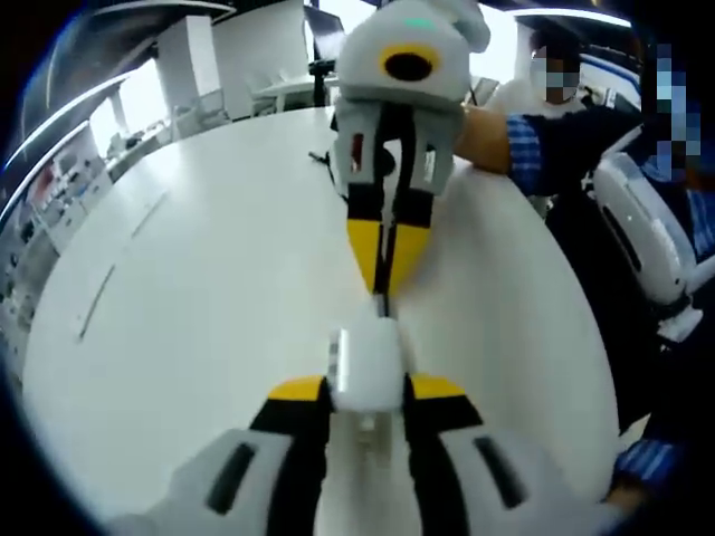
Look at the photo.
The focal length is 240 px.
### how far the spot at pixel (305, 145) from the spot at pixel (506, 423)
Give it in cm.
about 44.2 cm

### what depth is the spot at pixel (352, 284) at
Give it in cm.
about 17.3 cm

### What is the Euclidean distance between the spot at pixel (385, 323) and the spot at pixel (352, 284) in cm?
about 5.8 cm

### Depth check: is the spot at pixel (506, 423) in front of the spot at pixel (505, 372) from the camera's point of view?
yes

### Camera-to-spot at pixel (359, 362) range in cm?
about 10.2 cm

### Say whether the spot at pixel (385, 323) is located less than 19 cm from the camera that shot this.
yes

